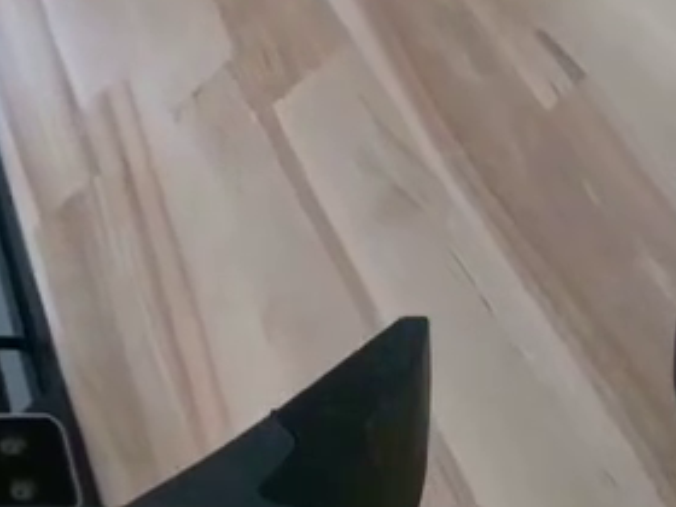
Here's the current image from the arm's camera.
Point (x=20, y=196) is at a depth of 40.4 cm.
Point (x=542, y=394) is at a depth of 23.7 cm.
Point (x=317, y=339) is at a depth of 28.9 cm.
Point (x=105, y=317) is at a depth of 35.3 cm.
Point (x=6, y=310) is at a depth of 39.1 cm.
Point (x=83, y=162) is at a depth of 38.5 cm.
